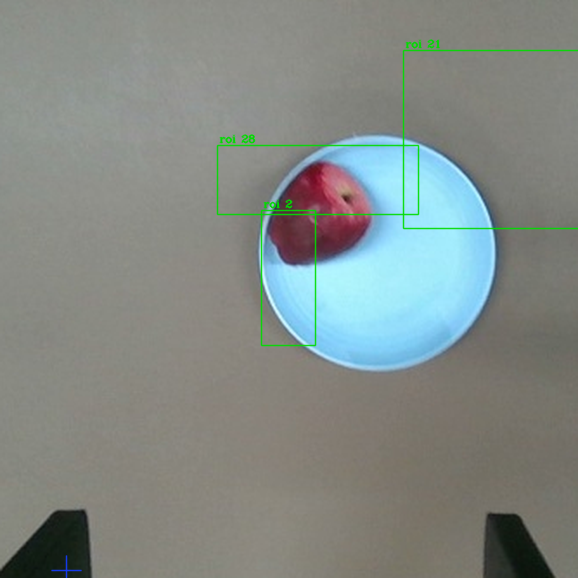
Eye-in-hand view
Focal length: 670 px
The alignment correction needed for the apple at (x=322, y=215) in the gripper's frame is 0.5 cm to the right and 9.6 cm up.
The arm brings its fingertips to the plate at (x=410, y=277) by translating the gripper 8.1 cm to the right, 4.4 cm up and 43.0 cm forward.
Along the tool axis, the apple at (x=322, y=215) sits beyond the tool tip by 37.0 cm.
